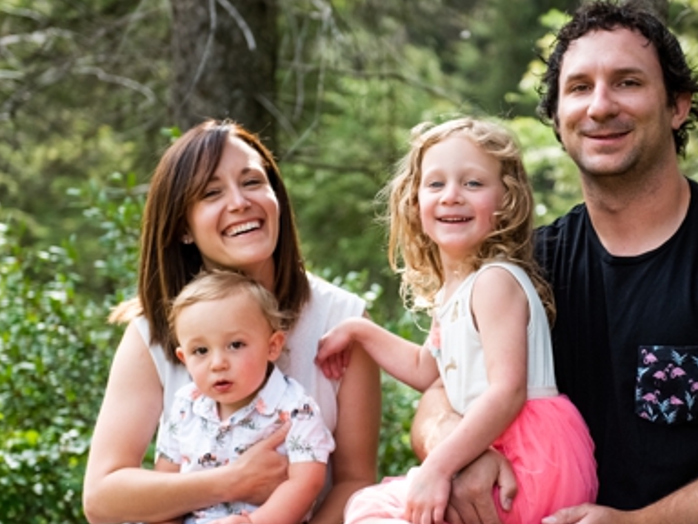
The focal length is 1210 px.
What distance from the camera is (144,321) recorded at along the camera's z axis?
10.2 feet

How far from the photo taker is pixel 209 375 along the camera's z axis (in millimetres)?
2878

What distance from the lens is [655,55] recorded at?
279cm

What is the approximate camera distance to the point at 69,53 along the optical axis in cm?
879

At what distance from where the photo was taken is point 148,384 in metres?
3.05

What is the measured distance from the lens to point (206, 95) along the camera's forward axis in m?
7.01

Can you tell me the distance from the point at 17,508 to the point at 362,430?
1.75m

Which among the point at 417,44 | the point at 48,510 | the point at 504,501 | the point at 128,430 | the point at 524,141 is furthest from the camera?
the point at 417,44

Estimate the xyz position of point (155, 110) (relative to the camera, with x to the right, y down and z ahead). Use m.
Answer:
(-1.37, -1.08, 8.80)

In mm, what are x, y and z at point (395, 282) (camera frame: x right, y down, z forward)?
(362, 163, 9370)

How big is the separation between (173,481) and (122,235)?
2.22 metres

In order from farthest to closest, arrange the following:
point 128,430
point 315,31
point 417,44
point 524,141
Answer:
1. point 417,44
2. point 315,31
3. point 524,141
4. point 128,430

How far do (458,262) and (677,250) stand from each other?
0.51m

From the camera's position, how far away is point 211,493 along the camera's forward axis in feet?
9.34

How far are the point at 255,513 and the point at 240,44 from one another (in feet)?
15.2

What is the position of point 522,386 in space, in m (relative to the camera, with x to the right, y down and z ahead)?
(0.38, 0.27, 2.60)

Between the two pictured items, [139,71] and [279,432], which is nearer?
[279,432]

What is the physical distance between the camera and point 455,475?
2576mm

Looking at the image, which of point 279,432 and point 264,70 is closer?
point 279,432

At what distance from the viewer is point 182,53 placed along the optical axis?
711 centimetres

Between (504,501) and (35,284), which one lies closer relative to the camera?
(504,501)

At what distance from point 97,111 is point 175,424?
311 inches

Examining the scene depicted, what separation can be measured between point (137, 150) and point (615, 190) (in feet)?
23.1
